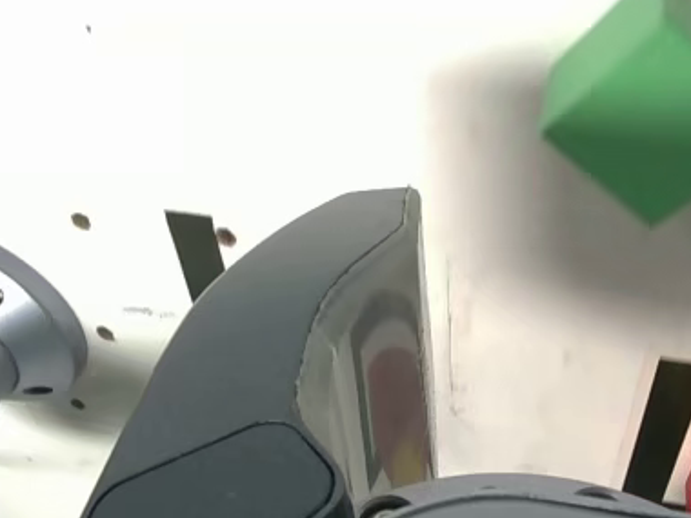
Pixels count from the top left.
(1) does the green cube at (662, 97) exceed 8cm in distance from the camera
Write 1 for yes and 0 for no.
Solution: 1
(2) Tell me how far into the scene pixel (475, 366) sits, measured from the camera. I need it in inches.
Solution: 11.2in
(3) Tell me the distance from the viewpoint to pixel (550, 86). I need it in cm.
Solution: 18.8cm
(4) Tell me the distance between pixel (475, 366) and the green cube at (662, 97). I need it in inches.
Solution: 6.0in
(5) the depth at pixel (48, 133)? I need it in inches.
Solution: 10.8in
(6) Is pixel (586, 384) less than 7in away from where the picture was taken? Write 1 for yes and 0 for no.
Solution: 0
